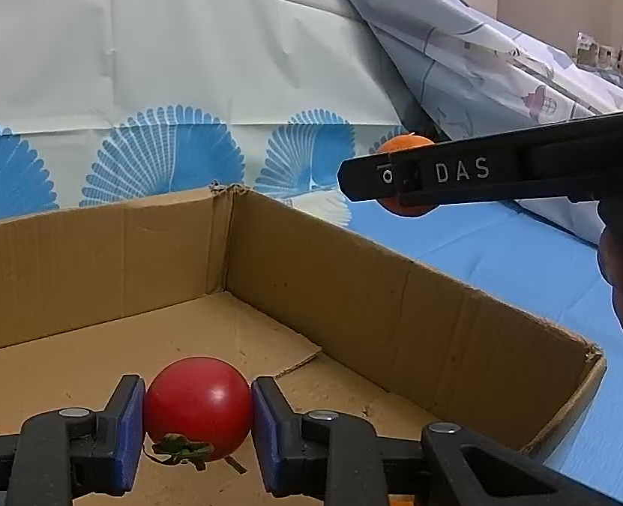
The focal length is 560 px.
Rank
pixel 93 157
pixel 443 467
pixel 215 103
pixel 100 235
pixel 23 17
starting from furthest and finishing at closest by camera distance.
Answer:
pixel 215 103
pixel 93 157
pixel 23 17
pixel 100 235
pixel 443 467

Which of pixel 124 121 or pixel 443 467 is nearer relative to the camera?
pixel 443 467

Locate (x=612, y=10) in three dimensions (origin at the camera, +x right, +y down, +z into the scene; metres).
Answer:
(2.228, -1.670, 3.299)

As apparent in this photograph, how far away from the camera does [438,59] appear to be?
102.9 cm

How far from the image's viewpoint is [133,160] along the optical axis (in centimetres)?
69.6

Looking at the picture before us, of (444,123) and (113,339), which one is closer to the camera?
(113,339)

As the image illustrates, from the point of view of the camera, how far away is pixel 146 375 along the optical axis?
388 mm

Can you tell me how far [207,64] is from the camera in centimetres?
76.5

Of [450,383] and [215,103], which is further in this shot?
[215,103]

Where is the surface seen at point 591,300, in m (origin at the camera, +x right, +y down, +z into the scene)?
(0.375, 0.061, 0.671)

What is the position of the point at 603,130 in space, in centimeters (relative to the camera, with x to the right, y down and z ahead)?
(8.6, -3.4, 14.4)

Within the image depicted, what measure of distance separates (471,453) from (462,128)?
3.555ft

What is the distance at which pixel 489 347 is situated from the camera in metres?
0.343

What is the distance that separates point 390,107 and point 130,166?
0.597 meters

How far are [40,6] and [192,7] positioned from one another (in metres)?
0.235

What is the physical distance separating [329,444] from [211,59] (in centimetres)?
75.2

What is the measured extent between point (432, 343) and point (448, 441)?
291 millimetres

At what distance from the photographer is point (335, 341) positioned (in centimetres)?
44.2

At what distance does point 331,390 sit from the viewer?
40.5cm

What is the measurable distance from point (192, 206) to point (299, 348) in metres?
0.149

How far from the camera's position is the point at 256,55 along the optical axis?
83.5 centimetres

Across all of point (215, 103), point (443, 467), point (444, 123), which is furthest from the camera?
point (444, 123)

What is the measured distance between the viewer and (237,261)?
1.670 ft
